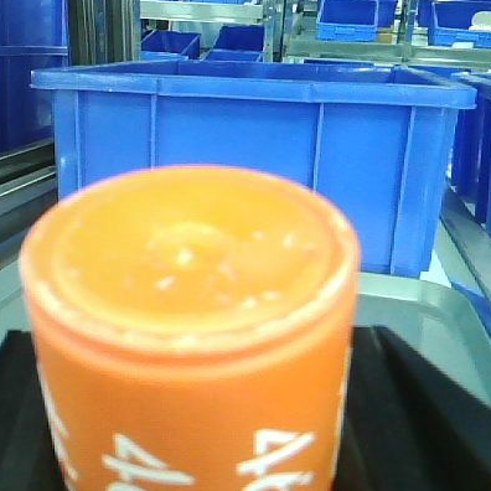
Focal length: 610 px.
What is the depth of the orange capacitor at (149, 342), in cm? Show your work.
Actual size ≈ 4.2 cm
Edge pixels: (34, 342), (350, 342)
Size in pixels = 350 − 34 = 316 px
Distance = focal length × actual size / size in pixels = 610 × 4.2 / 316 = 8.1 cm
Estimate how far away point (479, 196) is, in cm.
68.4
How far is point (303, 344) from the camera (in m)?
0.073
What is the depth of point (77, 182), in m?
0.550
